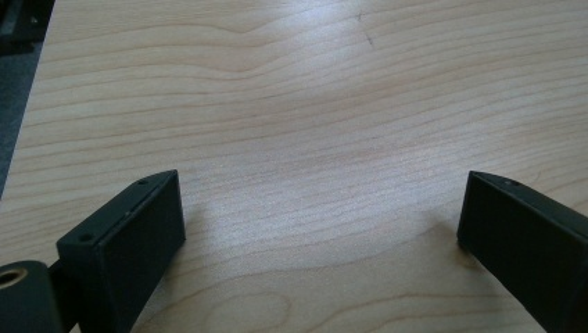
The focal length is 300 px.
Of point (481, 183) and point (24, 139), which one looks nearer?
point (481, 183)

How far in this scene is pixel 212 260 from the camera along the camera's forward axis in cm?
9.8

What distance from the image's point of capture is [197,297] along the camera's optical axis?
3.65 inches

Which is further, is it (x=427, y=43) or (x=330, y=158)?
(x=427, y=43)

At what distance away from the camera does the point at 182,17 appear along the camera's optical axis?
5.84 inches

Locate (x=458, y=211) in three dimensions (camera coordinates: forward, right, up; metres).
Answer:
(0.104, 0.057, -0.016)

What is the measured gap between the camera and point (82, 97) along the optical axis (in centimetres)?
12.6

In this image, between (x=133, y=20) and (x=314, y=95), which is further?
(x=133, y=20)

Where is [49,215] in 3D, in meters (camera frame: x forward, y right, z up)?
(0.105, -0.086, -0.017)

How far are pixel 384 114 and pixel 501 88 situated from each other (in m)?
0.054

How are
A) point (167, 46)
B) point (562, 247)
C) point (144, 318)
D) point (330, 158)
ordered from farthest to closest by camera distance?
point (167, 46), point (330, 158), point (144, 318), point (562, 247)

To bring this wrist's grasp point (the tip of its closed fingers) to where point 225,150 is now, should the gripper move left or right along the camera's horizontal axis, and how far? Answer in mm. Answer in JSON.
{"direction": "left", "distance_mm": 36}

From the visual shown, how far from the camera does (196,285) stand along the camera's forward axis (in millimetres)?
94

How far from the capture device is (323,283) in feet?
0.308

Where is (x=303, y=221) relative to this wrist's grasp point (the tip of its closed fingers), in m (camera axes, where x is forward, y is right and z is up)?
(-0.011, -0.007, -0.011)

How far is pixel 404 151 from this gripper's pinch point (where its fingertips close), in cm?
3.5

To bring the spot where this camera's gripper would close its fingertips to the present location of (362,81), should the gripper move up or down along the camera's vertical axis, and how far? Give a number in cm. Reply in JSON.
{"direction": "up", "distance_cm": 4.4}

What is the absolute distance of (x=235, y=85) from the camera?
0.421 feet

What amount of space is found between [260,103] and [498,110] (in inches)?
3.86

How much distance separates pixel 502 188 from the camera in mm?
74

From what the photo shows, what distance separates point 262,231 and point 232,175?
2.4 centimetres

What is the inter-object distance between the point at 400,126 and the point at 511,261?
0.062m

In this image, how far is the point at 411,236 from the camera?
10.0 cm

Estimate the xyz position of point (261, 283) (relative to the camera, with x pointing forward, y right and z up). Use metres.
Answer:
(0.094, -0.010, -0.037)

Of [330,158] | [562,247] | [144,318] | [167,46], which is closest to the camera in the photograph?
[562,247]

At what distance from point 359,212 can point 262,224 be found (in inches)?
1.32

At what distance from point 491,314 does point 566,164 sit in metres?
0.066
